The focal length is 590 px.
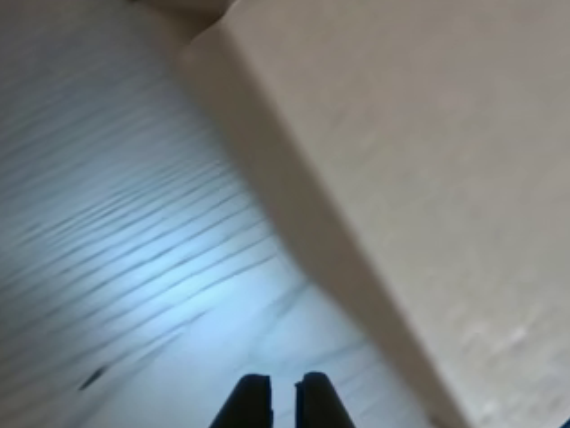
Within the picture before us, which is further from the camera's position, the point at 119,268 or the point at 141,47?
the point at 119,268

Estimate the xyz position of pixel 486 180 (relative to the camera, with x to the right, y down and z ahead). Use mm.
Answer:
(46, -8, 135)

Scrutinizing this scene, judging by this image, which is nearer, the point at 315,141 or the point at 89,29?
the point at 315,141

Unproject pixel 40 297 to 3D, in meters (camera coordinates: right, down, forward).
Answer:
(-0.093, 0.032, 0.222)

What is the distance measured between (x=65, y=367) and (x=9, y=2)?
0.14 metres

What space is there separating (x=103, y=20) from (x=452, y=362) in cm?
15.6

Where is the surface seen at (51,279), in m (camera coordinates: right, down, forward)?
(-0.089, 0.025, 0.221)

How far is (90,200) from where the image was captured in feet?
0.71

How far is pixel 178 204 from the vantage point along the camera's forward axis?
23.4 centimetres

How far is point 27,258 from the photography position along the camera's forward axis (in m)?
0.21

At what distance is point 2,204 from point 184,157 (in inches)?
2.64

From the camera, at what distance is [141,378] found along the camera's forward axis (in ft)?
0.83

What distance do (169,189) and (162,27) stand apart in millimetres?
62

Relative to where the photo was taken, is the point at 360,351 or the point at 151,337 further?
the point at 360,351

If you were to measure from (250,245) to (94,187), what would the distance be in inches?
2.83

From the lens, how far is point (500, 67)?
131 millimetres

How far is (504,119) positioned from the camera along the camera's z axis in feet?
0.44

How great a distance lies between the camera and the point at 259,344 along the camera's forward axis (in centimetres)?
27.6

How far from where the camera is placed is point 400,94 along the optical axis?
124 mm

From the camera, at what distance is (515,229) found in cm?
14.0

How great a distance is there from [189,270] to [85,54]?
0.10m

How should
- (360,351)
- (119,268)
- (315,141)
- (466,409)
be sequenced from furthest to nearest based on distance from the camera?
(360,351)
(119,268)
(466,409)
(315,141)

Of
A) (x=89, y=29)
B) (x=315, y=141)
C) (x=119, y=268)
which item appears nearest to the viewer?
(x=315, y=141)
